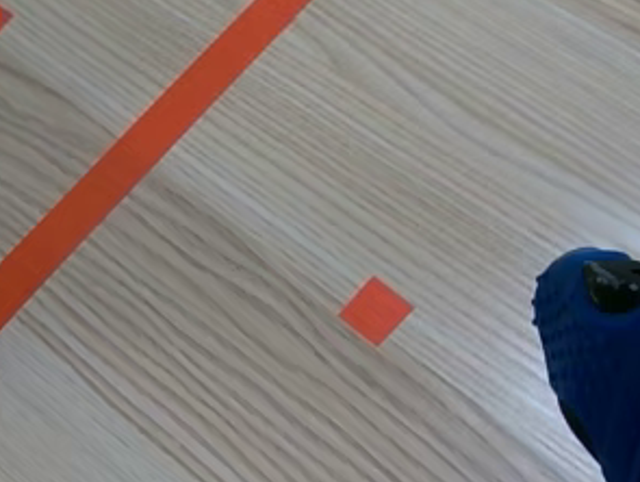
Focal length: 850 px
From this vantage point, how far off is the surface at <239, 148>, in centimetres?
34.3 centimetres

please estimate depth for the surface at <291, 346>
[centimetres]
31.0 centimetres

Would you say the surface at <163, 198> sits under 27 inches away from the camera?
yes

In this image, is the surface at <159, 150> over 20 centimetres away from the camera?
yes

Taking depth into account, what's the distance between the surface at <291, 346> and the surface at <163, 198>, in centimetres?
8.0 centimetres

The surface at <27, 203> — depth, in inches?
13.4 inches

